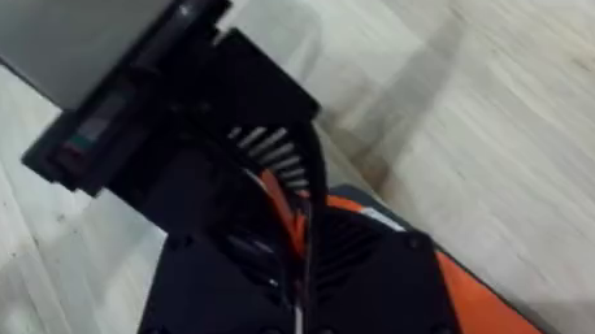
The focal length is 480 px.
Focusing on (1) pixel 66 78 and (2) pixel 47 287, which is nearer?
(1) pixel 66 78

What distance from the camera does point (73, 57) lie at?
148 millimetres

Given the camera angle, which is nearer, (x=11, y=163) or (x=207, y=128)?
(x=207, y=128)

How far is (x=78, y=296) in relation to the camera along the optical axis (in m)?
0.34

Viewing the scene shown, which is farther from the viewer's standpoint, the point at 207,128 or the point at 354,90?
the point at 354,90

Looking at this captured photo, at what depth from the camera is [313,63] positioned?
1.131 feet

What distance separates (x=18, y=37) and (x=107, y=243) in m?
0.25

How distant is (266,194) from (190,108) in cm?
5.0

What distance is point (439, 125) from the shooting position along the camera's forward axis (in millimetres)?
306

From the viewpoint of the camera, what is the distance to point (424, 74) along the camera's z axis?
0.32 metres

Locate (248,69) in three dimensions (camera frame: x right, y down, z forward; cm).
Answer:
(-2.1, -4.2, 20.2)

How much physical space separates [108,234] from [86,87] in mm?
217

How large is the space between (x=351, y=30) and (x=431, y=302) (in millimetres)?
256

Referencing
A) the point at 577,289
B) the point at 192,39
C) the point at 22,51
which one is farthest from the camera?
the point at 577,289

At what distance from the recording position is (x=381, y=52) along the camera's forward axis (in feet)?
1.09

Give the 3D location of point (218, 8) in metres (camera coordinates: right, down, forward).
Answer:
(-0.031, -0.063, 0.190)

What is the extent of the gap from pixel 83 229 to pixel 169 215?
0.20 m

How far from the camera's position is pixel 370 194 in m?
0.31

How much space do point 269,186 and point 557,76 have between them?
203 millimetres

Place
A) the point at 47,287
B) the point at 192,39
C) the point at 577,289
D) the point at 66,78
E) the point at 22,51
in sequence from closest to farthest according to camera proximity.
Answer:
the point at 22,51 < the point at 66,78 < the point at 192,39 < the point at 577,289 < the point at 47,287

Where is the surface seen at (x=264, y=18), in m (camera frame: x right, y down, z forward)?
(-0.026, -0.115, 0.367)

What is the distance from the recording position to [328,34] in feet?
1.14

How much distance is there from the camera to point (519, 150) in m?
0.29
